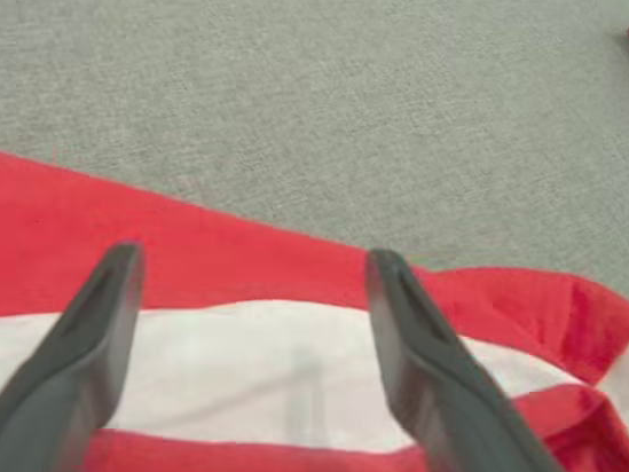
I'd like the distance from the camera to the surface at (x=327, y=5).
around 28.4 centimeters

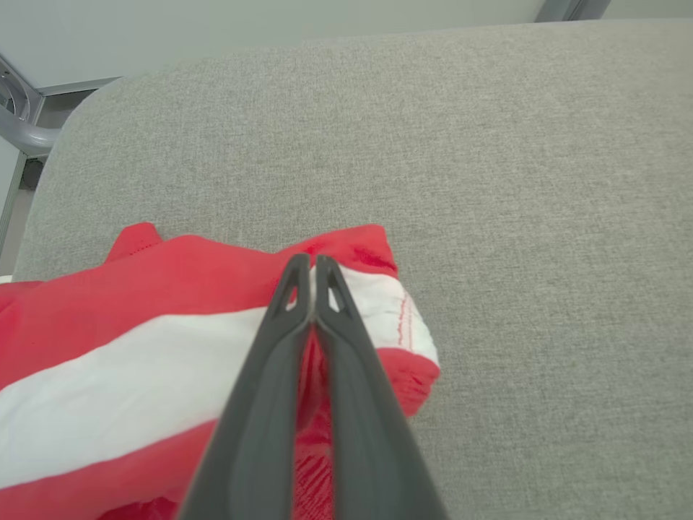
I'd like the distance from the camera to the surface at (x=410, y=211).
around 20.2 centimeters

